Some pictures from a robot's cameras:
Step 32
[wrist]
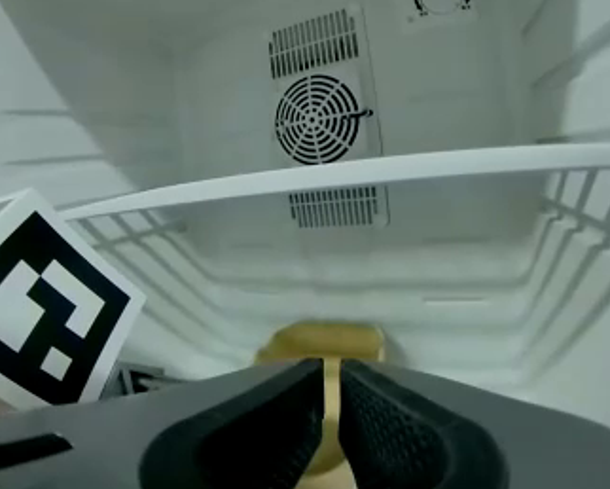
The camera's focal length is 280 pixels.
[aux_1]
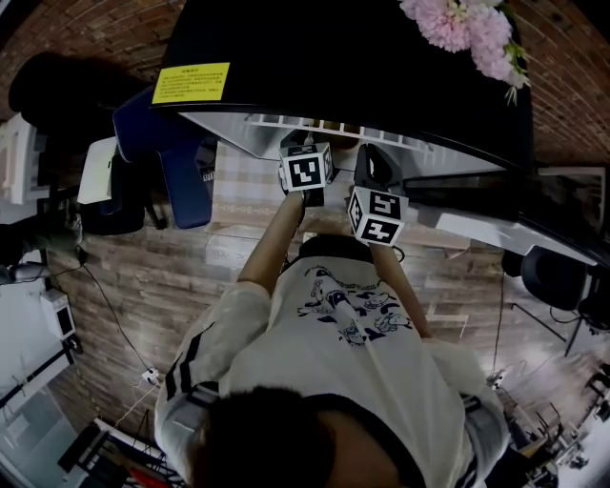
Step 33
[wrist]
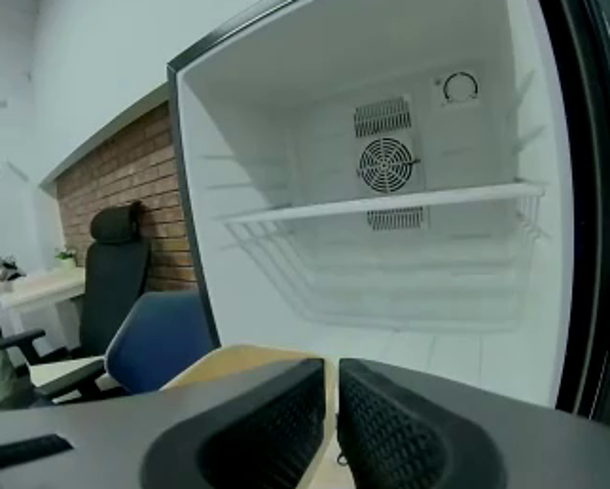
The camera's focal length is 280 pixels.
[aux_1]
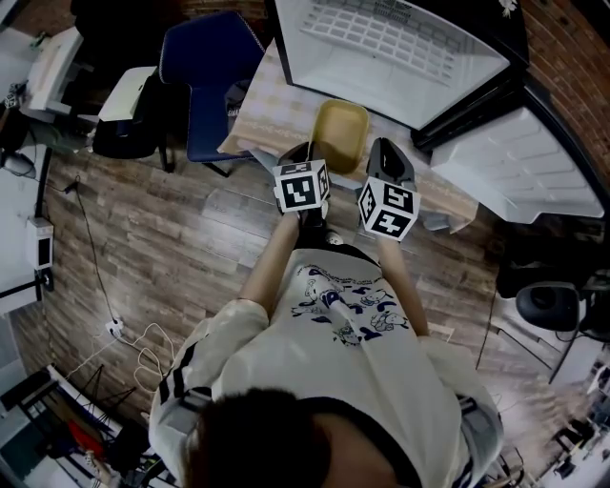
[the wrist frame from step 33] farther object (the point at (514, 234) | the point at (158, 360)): The point at (158, 360)
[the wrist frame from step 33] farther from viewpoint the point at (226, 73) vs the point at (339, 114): The point at (339, 114)
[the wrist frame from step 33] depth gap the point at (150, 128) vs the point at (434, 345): 705 millimetres
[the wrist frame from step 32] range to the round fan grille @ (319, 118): 240 millimetres
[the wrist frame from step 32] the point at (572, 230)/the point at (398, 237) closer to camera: The point at (572, 230)
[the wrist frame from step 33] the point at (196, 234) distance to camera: 361 millimetres
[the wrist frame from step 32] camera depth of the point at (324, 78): 232 millimetres
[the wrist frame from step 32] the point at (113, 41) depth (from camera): 223 millimetres
